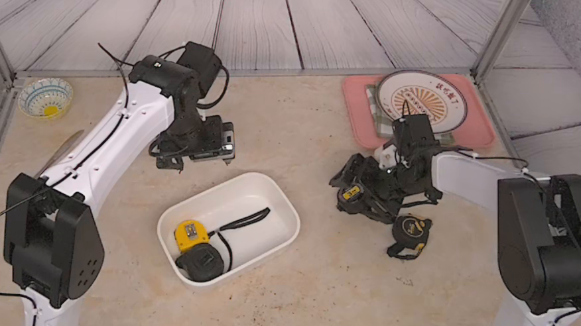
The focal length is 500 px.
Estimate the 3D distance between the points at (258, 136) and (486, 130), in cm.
50.5
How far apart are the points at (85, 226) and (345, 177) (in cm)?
53.9
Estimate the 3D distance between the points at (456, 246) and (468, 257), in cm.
2.7
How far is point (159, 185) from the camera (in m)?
1.037
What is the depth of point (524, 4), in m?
1.095
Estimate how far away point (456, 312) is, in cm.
86.5
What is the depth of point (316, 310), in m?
0.867
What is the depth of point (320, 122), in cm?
114.3
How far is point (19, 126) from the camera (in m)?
1.143
